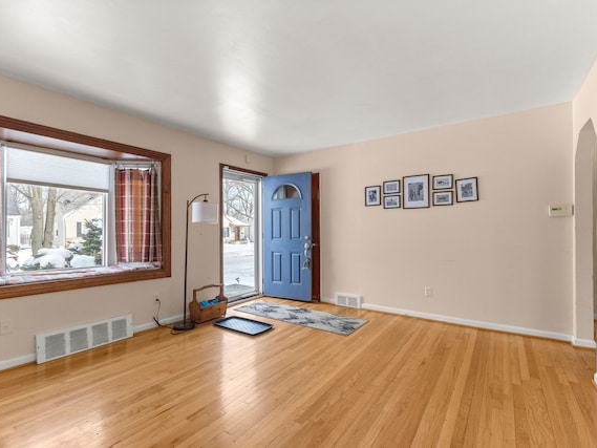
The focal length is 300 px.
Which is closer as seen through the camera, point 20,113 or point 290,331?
point 20,113

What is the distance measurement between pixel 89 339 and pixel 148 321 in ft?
2.08

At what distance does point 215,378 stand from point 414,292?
9.17 feet

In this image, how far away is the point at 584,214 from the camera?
9.92 ft

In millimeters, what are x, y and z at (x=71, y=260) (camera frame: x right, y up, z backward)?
(-2540, -411, -3370)

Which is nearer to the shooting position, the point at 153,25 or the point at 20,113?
the point at 153,25

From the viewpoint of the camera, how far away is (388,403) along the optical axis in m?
2.08

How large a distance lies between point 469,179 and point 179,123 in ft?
11.8

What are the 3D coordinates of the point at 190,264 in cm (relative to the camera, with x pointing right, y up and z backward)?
(-145, -55, -403)

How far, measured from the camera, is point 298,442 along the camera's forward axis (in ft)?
5.57

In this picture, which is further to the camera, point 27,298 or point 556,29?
point 27,298

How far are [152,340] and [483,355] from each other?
332 cm

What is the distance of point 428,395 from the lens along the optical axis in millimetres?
2188

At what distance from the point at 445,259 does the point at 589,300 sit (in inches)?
53.1

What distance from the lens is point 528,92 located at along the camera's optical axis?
2947 mm

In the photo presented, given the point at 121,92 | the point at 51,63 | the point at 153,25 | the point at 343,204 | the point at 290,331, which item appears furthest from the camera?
the point at 343,204

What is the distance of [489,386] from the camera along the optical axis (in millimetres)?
2294

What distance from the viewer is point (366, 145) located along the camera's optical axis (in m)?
4.51

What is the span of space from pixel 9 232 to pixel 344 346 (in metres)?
3.47

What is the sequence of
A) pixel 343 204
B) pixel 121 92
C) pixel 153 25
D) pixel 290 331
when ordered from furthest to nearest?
pixel 343 204 > pixel 290 331 > pixel 121 92 > pixel 153 25

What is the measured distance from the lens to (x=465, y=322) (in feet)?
12.2

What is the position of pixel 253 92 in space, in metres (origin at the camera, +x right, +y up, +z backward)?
(-0.43, 1.25, -2.88)

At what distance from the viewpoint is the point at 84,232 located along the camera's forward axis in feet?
11.5
